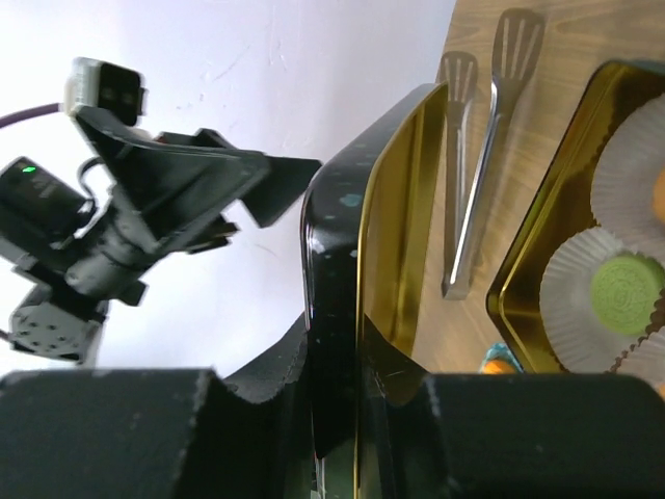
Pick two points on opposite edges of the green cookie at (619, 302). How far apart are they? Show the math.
True size: about 4.4 cm
Edge pixels: (608, 329), (640, 254)
Size in pixels = sqrt((640 - 608)^2 + (329 - 254)^2) = 82 px
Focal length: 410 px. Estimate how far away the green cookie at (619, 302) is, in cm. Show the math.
Depth = focal length * true size / size in pixels = 410 * 4.4 / 82 = 22.0 cm
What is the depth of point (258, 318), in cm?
88.4
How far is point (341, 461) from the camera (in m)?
0.102
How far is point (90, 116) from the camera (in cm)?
23.6
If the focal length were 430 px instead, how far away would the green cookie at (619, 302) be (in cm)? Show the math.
Depth = focal length * true size / size in pixels = 430 * 4.4 / 82 = 23.1 cm
